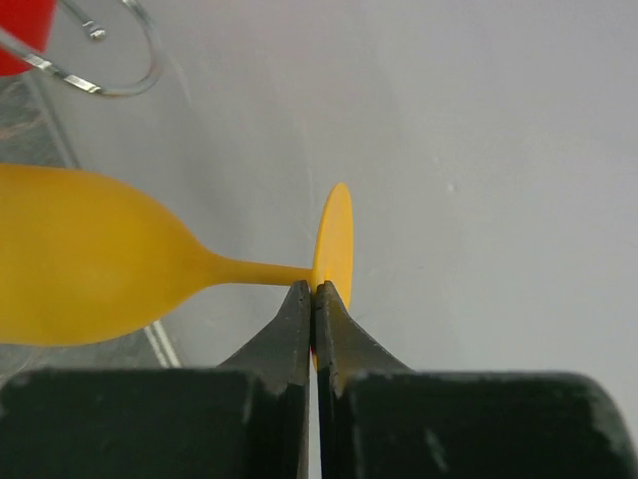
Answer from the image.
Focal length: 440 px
depth of the spot at pixel (x=133, y=338)
No need to be exact. 48 centimeters
depth of the spot at pixel (x=343, y=165)
No need to be exact. 34 centimeters
depth of the spot at pixel (x=169, y=229)
No need to be exact. 17 centimeters
depth of the spot at pixel (x=182, y=64)
No need to be exact. 39 centimeters
